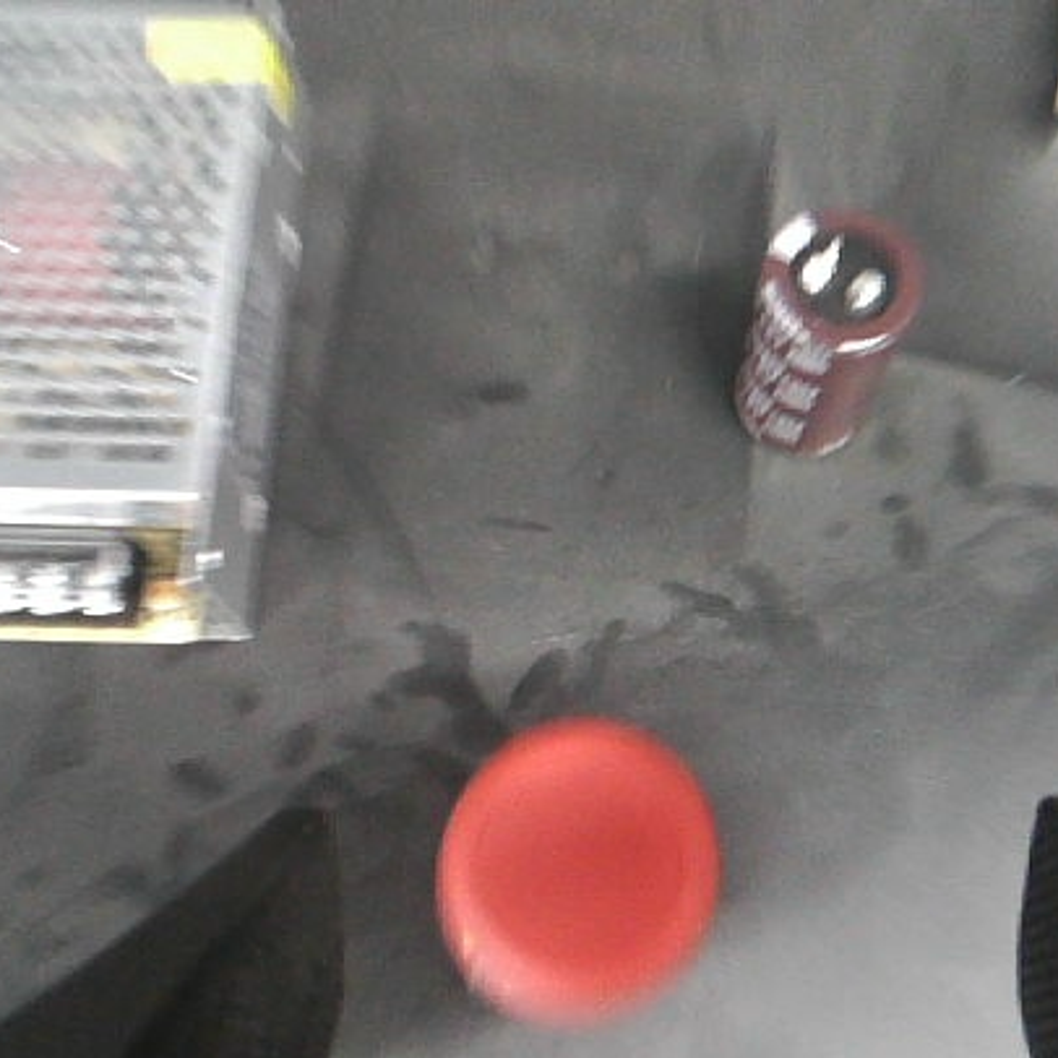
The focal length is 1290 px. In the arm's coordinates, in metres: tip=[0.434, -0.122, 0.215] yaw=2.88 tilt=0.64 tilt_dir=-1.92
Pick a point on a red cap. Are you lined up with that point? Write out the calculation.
Red cap: at (582, 869)
Spot straight below the gripper: (650, 892)
Error right in the picture ≈ -0.010 m
Error up in the picture ≈ 0.003 m
Picture right, in the arm's axes = (cos(yaw), sin(yaw)) = (cos(2.88), sin(2.88)) = (-0.966, 0.259)
Picture up, in the arm's axes = (-sin(yaw), cos(yaw)) = (-0.259, -0.966)
Move = error right × picture right + error up × picture up = -0.010 × (-0.966, 0.259) + 0.003 × (-0.259, -0.966) = (0.009, -0.005) m
Target = tip + move = (0.434, -0.122) + (0.009, -0.005) = (0.443, -0.127) m
Length of the move = √(0.009² + (-0.005)²) = 0.010 m
Lined up (within 0.02 m)? 0.010 < 0.02, so yes
